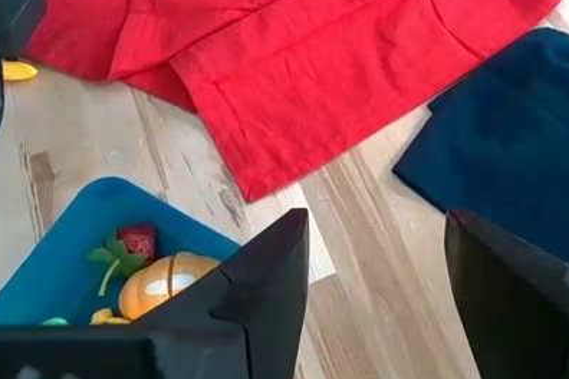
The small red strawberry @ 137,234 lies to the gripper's left.
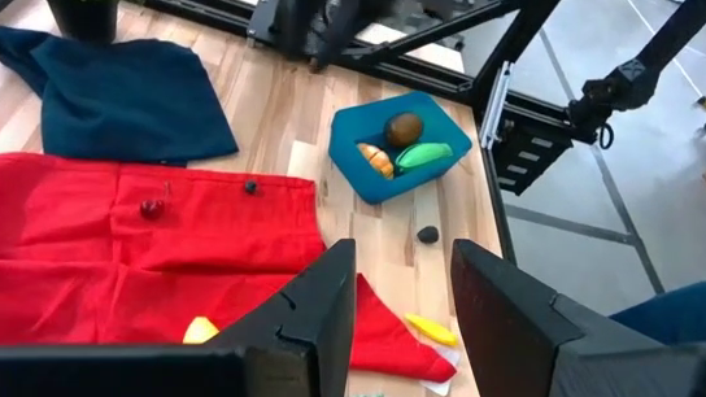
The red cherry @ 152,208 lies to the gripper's left.
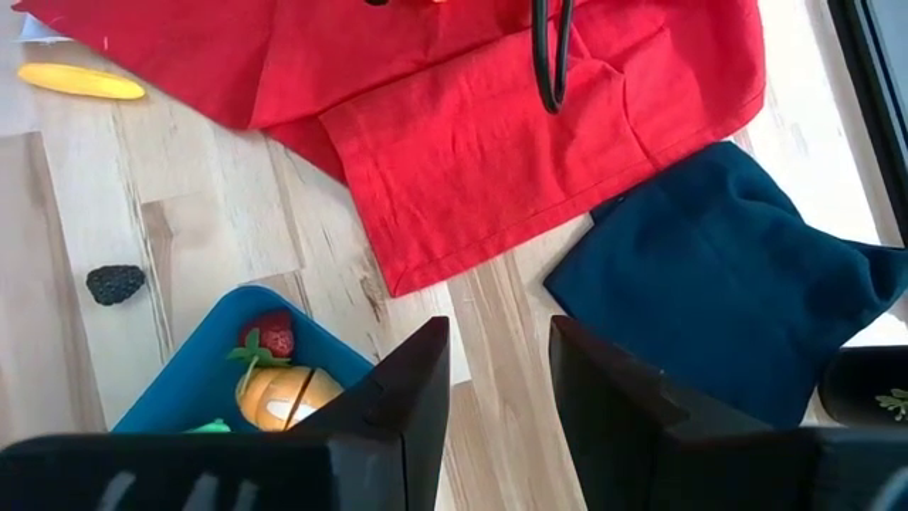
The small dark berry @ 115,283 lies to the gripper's left.
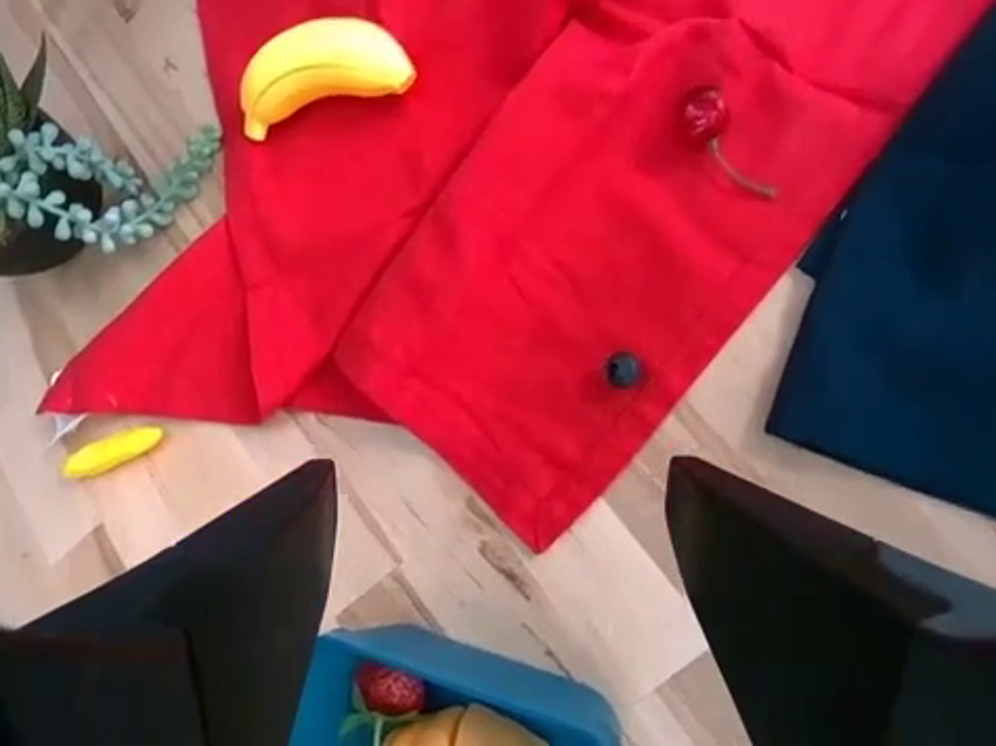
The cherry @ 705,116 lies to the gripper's right.
